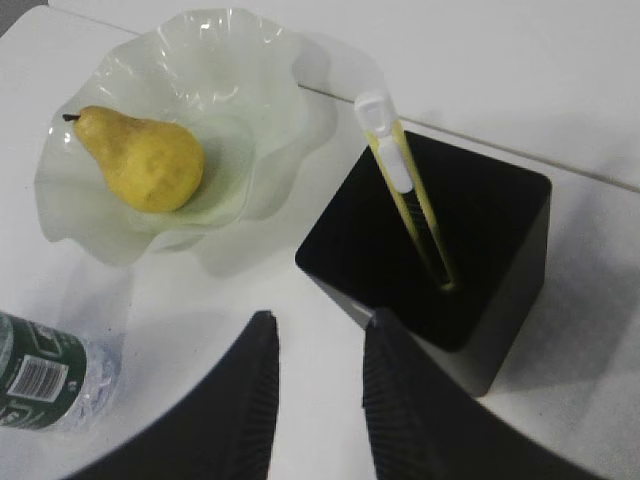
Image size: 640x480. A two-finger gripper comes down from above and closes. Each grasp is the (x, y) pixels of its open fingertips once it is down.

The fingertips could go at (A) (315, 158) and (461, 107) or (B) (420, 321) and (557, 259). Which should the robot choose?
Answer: A

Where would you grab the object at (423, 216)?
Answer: [[346, 147], [428, 127]]

